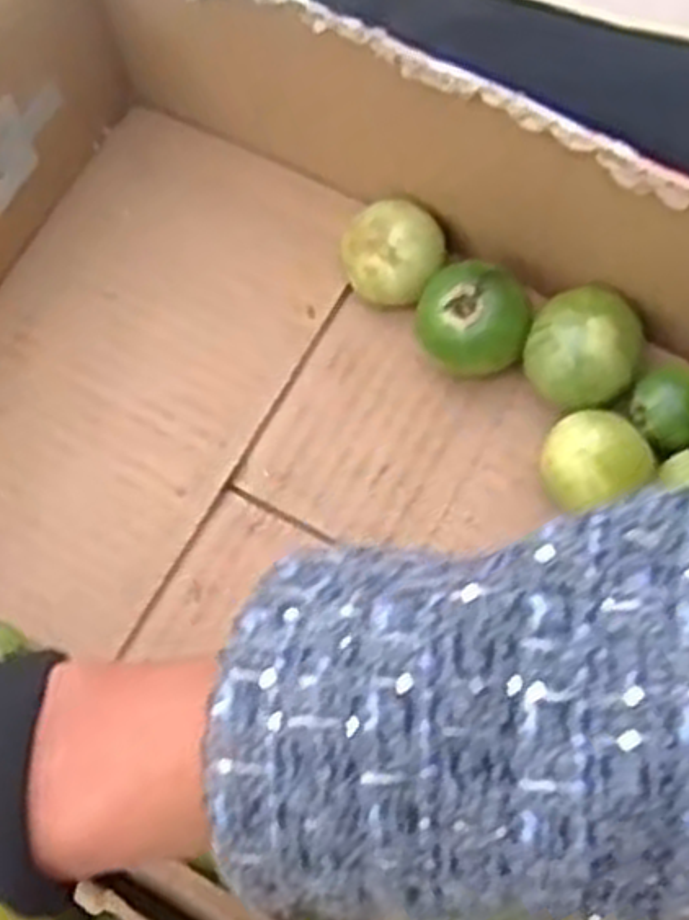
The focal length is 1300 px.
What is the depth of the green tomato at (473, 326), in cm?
50.0
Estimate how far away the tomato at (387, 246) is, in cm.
51.2
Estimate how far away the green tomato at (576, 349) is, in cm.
49.1
